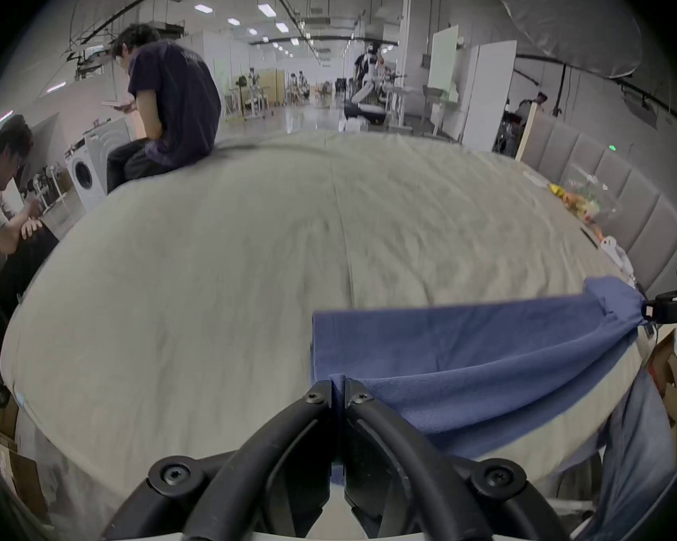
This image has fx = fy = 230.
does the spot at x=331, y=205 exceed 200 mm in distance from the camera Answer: Yes.
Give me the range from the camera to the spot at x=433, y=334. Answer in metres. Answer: 0.201 m.
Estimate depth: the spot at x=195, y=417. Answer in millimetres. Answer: 144 mm.
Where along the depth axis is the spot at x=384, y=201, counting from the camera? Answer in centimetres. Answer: 39.4 cm.
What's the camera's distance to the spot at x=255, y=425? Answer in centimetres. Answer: 14.6 cm.
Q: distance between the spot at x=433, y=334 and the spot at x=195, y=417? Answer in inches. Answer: 9.2 in.
